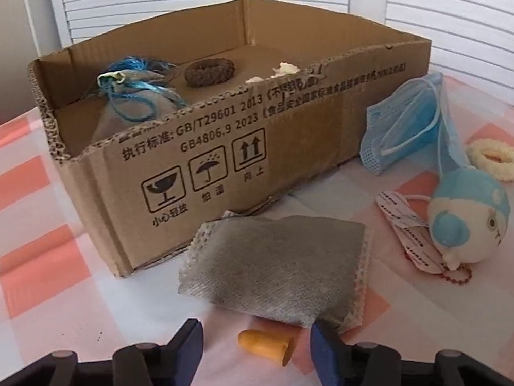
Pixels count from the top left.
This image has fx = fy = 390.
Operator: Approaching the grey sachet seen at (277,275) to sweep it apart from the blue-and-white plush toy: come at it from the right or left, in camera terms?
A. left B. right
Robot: B.
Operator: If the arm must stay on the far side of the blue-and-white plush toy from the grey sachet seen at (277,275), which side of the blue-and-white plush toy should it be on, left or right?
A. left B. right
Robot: B.
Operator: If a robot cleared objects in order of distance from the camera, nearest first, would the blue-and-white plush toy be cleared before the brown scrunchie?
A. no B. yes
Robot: B.
